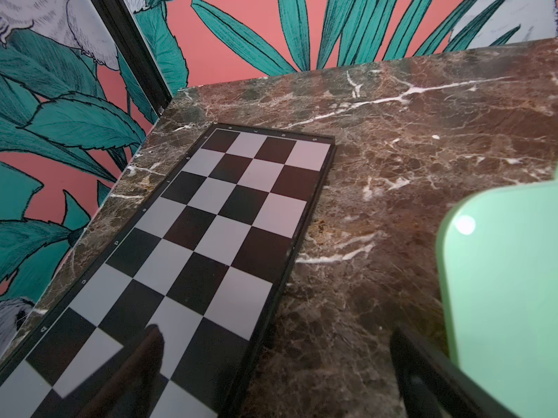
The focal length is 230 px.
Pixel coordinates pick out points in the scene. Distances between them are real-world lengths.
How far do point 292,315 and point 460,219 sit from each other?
111 mm

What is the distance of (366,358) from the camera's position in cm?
14.1

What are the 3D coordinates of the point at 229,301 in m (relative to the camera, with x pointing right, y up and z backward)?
(-0.030, -0.053, -0.144)

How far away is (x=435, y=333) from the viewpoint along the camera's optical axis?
5.60 inches

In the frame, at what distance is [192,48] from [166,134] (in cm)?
15.6

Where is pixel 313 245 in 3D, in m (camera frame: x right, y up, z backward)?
(0.027, -0.027, -0.189)

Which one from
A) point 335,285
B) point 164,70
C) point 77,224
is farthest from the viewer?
point 164,70

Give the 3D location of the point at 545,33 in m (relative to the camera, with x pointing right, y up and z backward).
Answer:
(0.368, 0.227, -0.325)

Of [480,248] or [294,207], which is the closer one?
[480,248]

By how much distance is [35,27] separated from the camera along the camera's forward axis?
252mm

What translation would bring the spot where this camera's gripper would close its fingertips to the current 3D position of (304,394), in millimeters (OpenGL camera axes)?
(16, -50, -39)

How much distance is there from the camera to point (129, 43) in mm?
360

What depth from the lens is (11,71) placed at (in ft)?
0.756

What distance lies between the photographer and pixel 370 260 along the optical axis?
17.4 centimetres

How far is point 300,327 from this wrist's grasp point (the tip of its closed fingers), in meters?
0.066

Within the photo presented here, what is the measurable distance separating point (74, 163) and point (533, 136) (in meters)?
0.497

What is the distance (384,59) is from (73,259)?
470 millimetres

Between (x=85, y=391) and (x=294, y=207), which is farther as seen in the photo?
(x=294, y=207)

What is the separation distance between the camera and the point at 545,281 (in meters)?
0.096

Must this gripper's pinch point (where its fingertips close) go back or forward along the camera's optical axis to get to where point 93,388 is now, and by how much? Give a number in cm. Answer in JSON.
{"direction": "back", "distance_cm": 3.2}

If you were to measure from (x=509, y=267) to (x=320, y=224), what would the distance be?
11.8 cm

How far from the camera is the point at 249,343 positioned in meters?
0.129

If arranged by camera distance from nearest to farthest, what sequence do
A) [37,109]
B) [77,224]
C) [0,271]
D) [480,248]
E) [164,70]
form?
[480,248], [0,271], [37,109], [77,224], [164,70]

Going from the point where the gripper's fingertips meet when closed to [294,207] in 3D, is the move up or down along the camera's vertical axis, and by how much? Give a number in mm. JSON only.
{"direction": "up", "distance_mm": 49}

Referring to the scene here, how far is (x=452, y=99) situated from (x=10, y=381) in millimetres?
431

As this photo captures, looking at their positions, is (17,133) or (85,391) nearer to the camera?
(85,391)

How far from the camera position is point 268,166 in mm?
209
